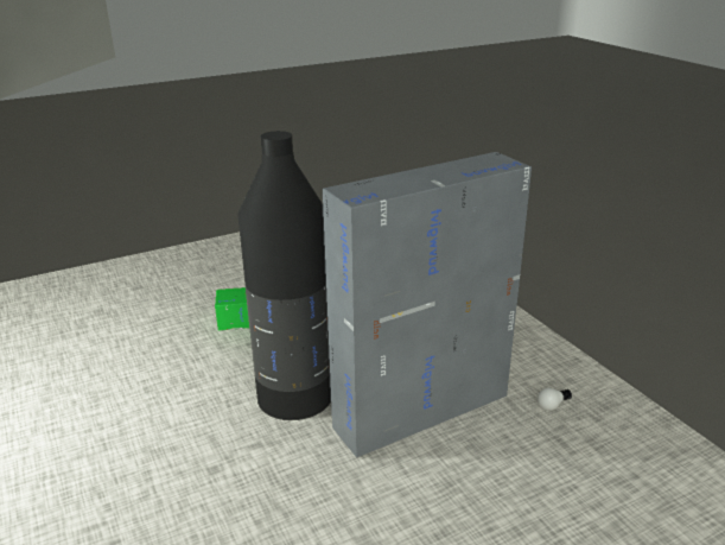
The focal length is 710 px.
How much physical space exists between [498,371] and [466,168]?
24.3cm

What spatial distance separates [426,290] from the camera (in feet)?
2.234

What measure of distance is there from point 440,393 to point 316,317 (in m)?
0.157

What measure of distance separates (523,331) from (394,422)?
0.925 feet

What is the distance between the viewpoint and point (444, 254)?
0.674 metres

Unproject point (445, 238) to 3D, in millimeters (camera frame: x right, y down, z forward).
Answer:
(78, -32, 666)

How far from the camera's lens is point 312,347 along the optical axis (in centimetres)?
74.8

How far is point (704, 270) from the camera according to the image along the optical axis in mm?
2457

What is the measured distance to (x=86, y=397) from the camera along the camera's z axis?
2.711 ft

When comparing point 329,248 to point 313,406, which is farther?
point 313,406

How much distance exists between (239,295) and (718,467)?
0.606 metres

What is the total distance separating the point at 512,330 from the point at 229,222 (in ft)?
7.287

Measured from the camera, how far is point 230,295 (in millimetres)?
954

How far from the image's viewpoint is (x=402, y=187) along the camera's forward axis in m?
0.639

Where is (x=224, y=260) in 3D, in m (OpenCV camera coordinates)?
(-0.220, -0.019, 1.132)

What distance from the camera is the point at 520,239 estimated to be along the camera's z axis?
71.8 centimetres

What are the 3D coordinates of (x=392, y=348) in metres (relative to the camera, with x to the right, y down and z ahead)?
(0.029, 0.074, 0.690)

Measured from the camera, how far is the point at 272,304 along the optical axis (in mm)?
715

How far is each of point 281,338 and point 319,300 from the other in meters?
0.056
